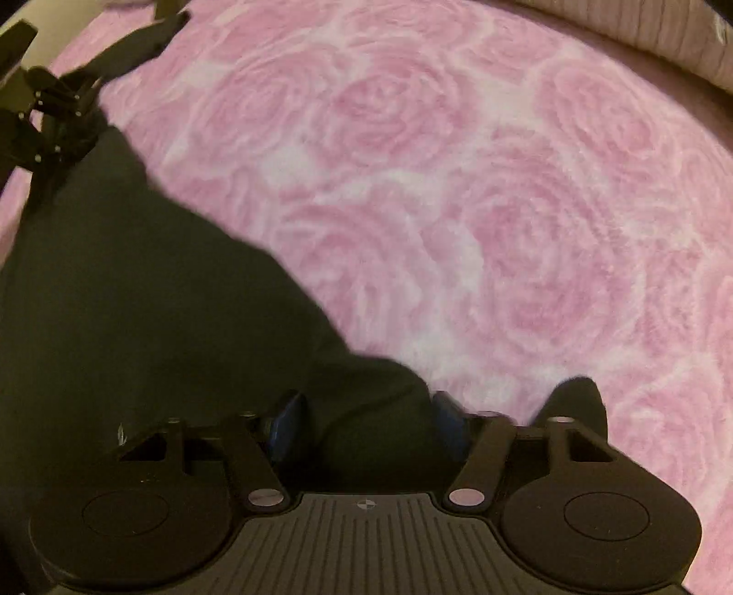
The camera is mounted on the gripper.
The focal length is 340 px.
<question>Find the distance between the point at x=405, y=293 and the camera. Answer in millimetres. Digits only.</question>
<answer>164</answer>
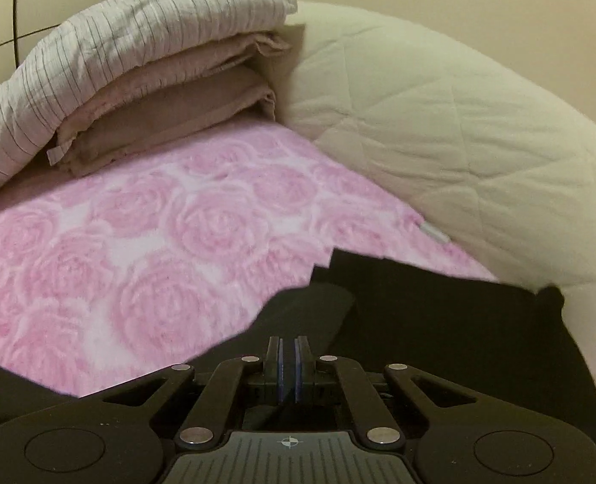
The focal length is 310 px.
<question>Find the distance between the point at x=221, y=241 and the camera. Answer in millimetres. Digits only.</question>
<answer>372</answer>
